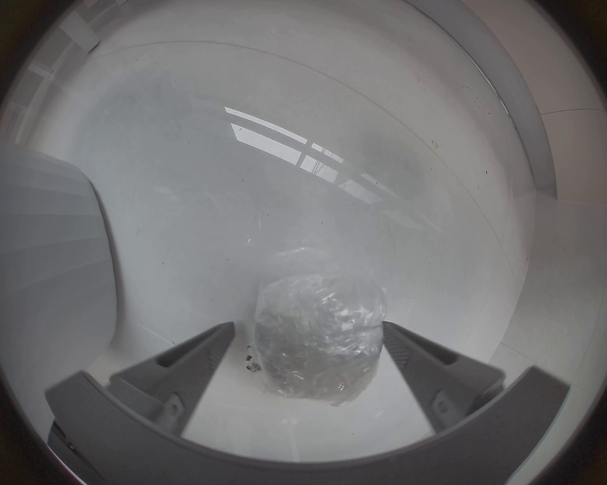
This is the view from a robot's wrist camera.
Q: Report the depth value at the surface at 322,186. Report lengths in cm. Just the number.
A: 11.0
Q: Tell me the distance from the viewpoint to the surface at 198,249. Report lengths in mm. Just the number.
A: 96
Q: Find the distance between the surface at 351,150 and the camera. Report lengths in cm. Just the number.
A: 11.3
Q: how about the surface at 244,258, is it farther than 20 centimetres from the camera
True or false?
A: false
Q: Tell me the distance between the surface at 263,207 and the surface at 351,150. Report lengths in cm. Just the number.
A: 7.9
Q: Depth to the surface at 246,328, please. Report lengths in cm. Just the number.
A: 10.5
